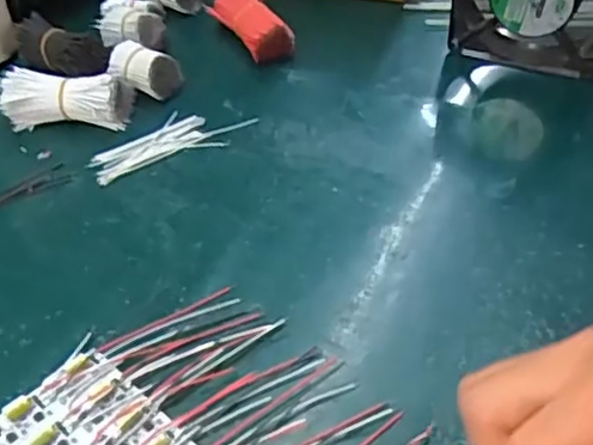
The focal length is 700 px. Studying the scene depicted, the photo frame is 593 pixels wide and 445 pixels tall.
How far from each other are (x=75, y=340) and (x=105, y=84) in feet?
0.675

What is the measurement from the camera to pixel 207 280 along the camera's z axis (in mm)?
415

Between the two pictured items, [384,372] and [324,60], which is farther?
[324,60]

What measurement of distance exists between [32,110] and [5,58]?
91 mm

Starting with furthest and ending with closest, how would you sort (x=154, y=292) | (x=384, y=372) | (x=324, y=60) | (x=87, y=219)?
1. (x=324, y=60)
2. (x=87, y=219)
3. (x=154, y=292)
4. (x=384, y=372)

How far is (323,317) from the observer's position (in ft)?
1.281

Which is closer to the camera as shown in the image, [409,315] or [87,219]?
[409,315]

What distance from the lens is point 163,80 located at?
0.539m

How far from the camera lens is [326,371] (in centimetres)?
36.6

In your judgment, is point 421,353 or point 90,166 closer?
point 421,353

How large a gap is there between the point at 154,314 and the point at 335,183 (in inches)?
5.91

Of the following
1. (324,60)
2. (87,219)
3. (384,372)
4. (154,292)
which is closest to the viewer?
(384,372)

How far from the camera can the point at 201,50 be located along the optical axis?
1.931ft

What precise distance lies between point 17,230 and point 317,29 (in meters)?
0.298

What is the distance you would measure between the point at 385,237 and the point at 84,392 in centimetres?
19.4

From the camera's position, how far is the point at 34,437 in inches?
13.55

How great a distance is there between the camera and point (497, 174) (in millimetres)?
475

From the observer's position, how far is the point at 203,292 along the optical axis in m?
0.409

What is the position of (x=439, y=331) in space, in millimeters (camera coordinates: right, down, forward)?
(78, 60, 386)

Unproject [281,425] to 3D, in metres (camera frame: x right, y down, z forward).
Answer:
(-0.007, 0.100, 0.347)

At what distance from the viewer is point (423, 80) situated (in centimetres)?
55.1

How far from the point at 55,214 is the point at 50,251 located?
3.4cm

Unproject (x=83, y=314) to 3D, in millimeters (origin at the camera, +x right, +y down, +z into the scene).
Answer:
(-122, 52, 402)
